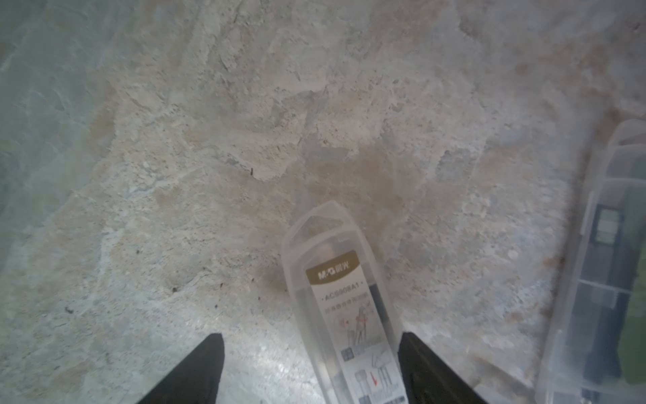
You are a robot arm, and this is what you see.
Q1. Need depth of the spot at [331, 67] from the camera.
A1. I'd estimate 112 millimetres.

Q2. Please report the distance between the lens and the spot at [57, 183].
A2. Somewhere near 116 millimetres.

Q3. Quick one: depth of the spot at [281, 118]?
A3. I'd say 114 millimetres.

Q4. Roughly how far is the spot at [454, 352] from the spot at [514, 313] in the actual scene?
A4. Approximately 36 millimetres.

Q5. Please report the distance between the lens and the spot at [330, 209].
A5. 115 millimetres.

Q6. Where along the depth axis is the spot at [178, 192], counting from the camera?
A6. About 116 millimetres from the camera.

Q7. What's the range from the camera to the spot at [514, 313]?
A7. Depth: 116 millimetres.

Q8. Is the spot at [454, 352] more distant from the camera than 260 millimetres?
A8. No.

